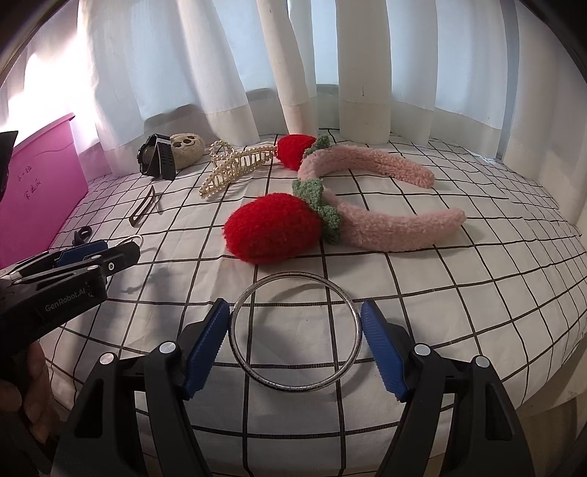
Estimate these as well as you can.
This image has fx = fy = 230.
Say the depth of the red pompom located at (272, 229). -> 5.5 in
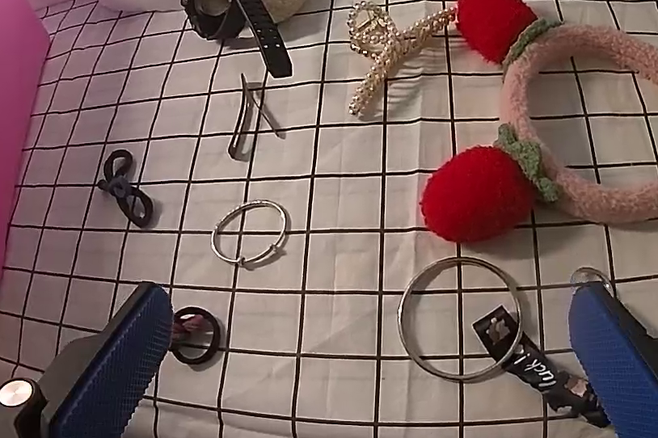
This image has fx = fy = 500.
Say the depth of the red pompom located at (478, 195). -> 10.7 in
